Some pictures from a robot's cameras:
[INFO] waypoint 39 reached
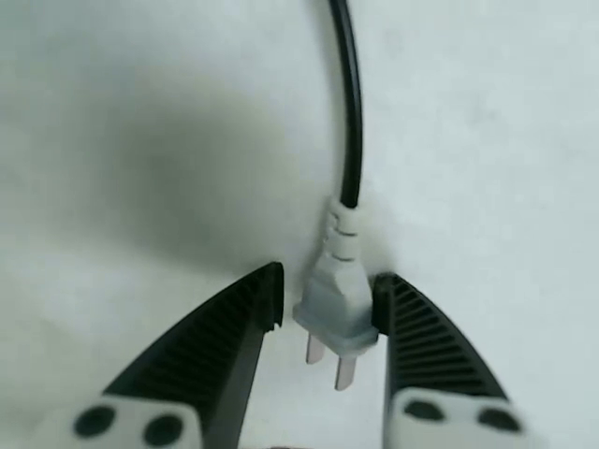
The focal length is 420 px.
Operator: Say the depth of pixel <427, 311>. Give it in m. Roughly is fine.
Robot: 0.11
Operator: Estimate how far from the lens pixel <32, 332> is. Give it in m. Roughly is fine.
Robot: 0.15
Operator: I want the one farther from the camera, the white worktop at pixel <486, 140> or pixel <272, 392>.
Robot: pixel <272, 392>
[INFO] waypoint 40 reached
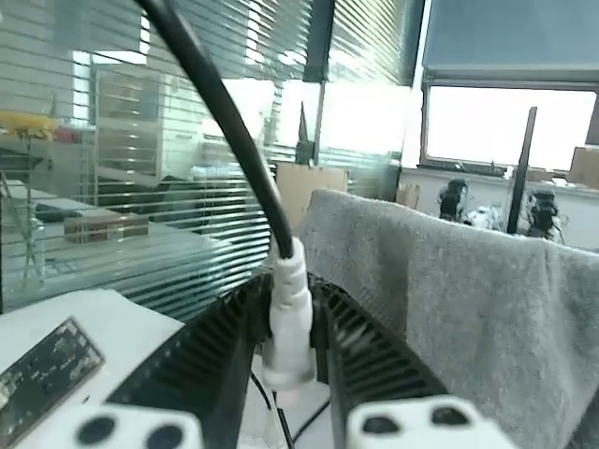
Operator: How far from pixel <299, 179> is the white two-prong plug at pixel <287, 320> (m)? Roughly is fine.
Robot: 1.13
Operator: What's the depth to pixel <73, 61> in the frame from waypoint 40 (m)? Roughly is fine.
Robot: 0.82
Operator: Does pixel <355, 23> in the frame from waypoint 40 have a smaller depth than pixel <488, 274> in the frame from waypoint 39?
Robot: no
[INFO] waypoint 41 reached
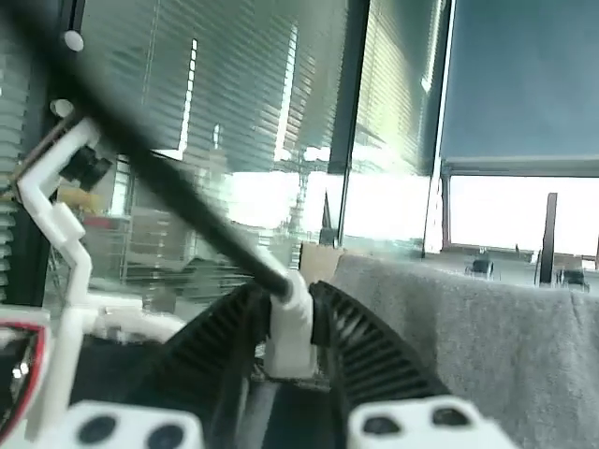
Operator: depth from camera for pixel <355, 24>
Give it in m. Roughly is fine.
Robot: 1.65
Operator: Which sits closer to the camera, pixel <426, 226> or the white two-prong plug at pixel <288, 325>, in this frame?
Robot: white two-prong plug at pixel <288, 325>
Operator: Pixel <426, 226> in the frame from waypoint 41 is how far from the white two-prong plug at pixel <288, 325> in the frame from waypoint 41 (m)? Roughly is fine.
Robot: 2.23
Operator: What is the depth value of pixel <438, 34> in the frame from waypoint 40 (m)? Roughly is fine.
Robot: 2.56
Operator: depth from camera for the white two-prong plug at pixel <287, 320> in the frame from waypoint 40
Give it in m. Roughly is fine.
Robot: 0.12
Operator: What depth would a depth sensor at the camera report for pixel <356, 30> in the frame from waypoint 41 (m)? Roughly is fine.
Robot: 1.65
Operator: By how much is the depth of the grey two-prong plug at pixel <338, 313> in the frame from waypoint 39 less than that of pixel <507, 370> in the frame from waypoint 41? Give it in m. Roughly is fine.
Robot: 0.24
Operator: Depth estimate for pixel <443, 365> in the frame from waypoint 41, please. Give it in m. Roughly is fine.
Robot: 0.41
